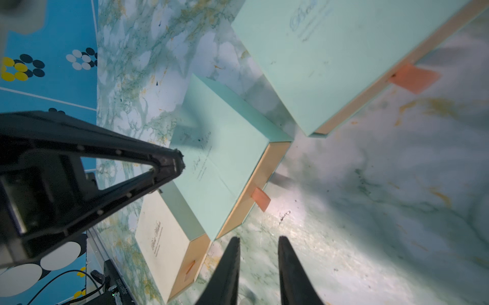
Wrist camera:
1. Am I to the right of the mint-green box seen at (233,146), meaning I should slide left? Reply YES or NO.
YES
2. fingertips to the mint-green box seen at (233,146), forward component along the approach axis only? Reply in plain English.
Counting only the direction the gripper points, the mint-green box seen at (233,146) is ahead of the jaw tips by 41 mm.
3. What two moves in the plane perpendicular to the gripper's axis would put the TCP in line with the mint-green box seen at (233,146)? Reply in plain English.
The in-plane displacement from the gripper axis to the mint-green box seen at (233,146) amounts to 15 mm to the left and 38 mm up.
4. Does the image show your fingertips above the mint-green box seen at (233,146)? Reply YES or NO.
NO.
